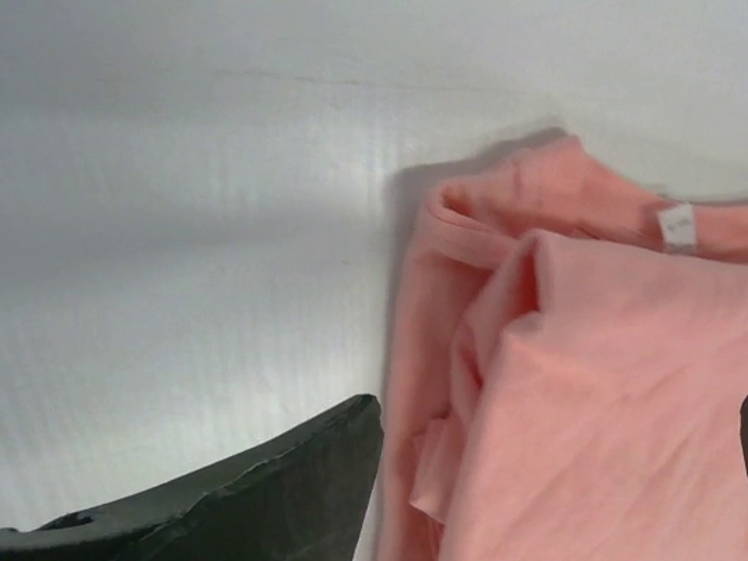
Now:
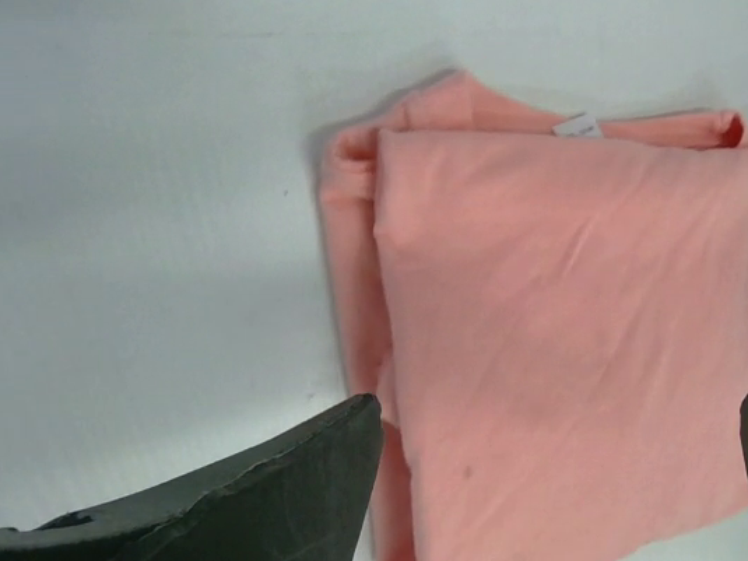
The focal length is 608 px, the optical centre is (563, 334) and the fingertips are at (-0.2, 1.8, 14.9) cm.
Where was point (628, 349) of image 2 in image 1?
[671, 469]
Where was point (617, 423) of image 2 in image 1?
[640, 538]
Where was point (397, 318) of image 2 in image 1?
[485, 417]
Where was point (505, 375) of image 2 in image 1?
[560, 493]
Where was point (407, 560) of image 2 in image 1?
out of view
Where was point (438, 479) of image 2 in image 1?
out of view
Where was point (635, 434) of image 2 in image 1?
[652, 548]
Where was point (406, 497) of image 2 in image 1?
out of view
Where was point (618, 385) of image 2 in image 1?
[652, 504]
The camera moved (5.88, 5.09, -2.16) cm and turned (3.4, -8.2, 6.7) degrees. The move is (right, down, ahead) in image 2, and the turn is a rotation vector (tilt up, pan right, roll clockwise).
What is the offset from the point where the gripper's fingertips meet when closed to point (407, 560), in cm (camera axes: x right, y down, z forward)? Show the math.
Match in image 1: out of view, so can't triangulate
Estimated depth ≈ 27.5 cm
Right of the camera = (x - centre x) · depth / focal length = (407 - 563) · 27.5 / 608 = -7.1 cm
Down from the camera = (y - centre y) · depth / focal length = (560 - 334) · 27.5 / 608 = 10.2 cm
Offset = (right, down, depth) - fingertips = (-7.1, 10.2, 27.5) - (-0.2, 1.8, 14.9) = (-6.9, 8.4, 12.6) cm
Would the fingertips close on that exact spot? no
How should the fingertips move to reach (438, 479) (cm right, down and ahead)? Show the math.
Match in image 1: out of view, so can't triangulate
Estimated depth ≈ 26.3 cm
Right of the camera = (x - centre x) · depth / focal length = (438 - 563) · 26.3 / 608 = -5.4 cm
Down from the camera = (y - centre y) · depth / focal length = (479 - 334) · 26.3 / 608 = 6.3 cm
Offset = (right, down, depth) - fingertips = (-5.4, 6.3, 26.3) - (-0.2, 1.8, 14.9) = (-5.2, 4.5, 11.4) cm
Would the fingertips close on that exact spot? no
